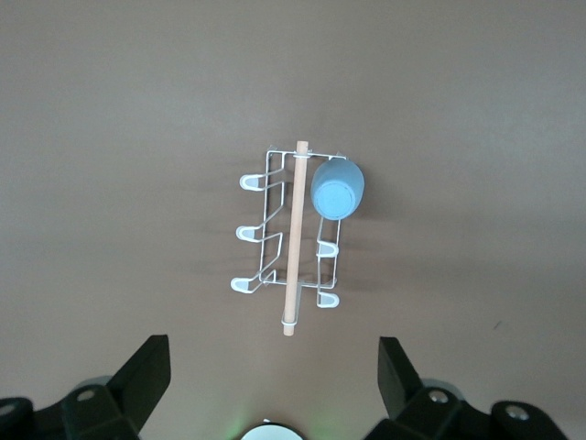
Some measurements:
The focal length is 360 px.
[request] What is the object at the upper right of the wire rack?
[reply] A blue cup
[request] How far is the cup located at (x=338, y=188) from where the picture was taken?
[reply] 0.440 metres
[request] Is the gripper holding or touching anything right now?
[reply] No, its fingers are open and there is nothing gripped between them.
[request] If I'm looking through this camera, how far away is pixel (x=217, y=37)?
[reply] 0.567 metres
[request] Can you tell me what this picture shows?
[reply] A white wire rack with a wooden bar and a blue cup hanging on it sits on a plain greyish surface, with black gripper fingers and part of a pale round object at the bottom edge.
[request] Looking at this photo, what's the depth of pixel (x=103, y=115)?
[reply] 0.604 metres
